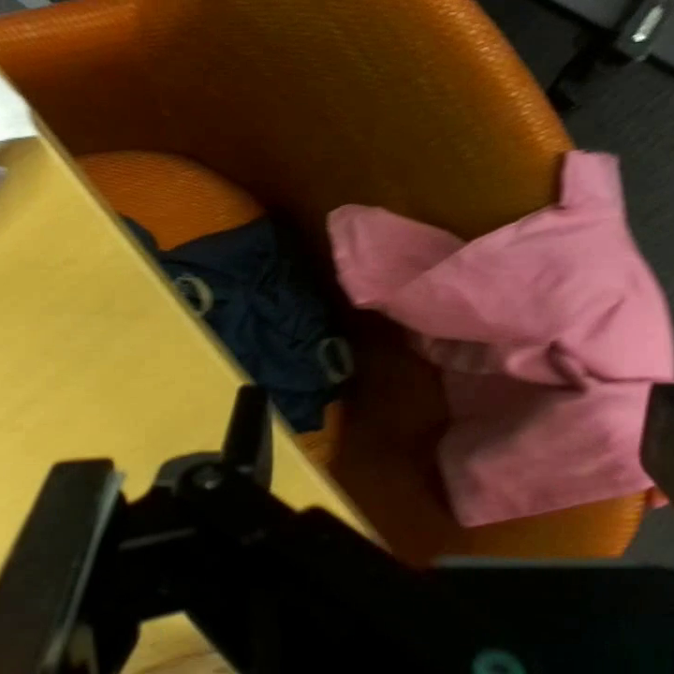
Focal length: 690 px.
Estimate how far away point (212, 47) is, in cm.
50.6
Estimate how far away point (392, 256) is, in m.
0.49
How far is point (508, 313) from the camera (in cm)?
42.4
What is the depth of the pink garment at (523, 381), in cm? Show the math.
Real span ≈ 18.7 cm
Edge pixels: (489, 234), (554, 509)
Apparent span = √((554 - 489)² + (509 - 234)²) = 283 px
Depth = focal length · real span / apparent span = 690 · 18.7 / 283 = 45.6 cm
